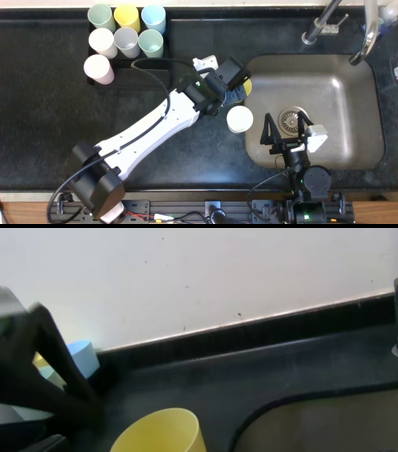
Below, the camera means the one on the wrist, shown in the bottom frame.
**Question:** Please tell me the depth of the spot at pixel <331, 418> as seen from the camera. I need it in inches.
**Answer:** 13.6

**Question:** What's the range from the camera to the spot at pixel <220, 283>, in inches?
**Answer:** 19.3

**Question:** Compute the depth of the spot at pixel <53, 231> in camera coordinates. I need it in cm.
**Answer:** 52.0

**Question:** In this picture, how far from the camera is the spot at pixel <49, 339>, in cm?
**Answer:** 20.4

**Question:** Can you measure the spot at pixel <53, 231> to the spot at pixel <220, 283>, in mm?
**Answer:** 282

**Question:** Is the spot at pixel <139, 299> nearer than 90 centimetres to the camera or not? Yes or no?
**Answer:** yes

